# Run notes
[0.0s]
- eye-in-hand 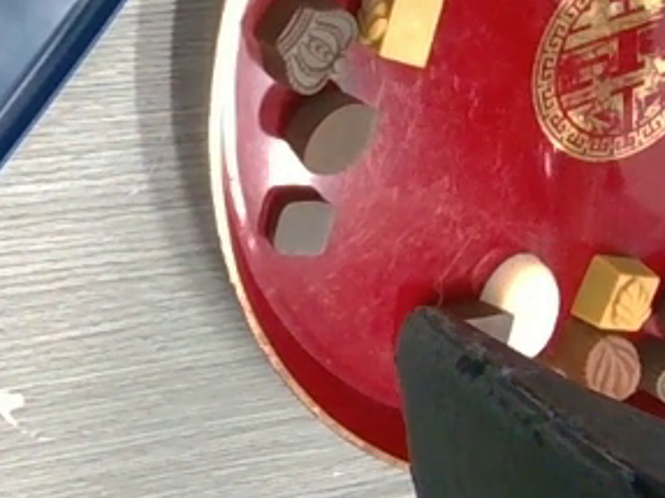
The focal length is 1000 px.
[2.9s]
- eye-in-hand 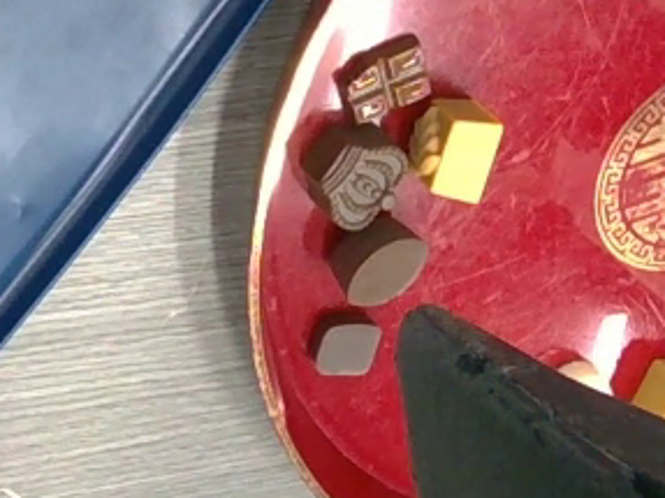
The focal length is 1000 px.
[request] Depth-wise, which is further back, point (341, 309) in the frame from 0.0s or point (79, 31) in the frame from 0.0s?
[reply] Point (341, 309) in the frame from 0.0s lies farther out.
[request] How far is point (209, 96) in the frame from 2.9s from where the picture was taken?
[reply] The camera is 10.3 inches from point (209, 96) in the frame from 2.9s.
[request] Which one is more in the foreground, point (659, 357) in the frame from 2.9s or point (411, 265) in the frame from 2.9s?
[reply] Point (411, 265) in the frame from 2.9s, I think.
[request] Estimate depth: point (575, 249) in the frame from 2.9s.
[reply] Roughly 13.0 inches from the viewpoint.
